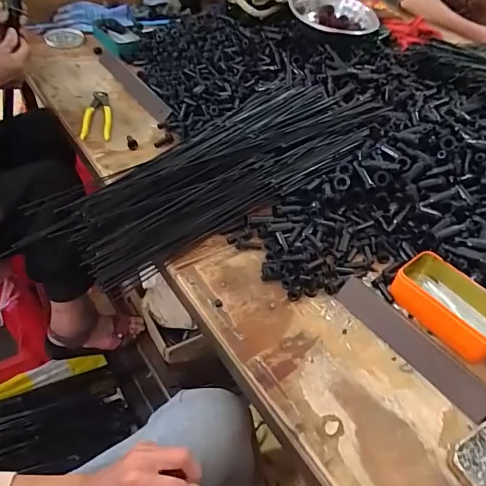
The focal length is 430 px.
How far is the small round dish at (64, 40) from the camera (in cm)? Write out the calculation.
Edge pixels: (43, 38), (85, 38)
Physical size parallel to the image plane ~ 10.4 cm
Apparent size = 85 - 43 = 42 px
Depth = focal length * physical size / apparent size = 430 * 10.4 / 42 = 106.5 cm
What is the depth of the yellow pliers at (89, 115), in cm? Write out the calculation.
Edge pixels: (92, 93), (86, 138)
Physical size parallel to the image plane ~ 8.8 cm
Apparent size = sqrt((92 - 86)**2 + (138 - 93)**2) = 45 px
Depth = focal length * physical size / apparent size = 430 * 8.8 / 45 = 84.1 cm
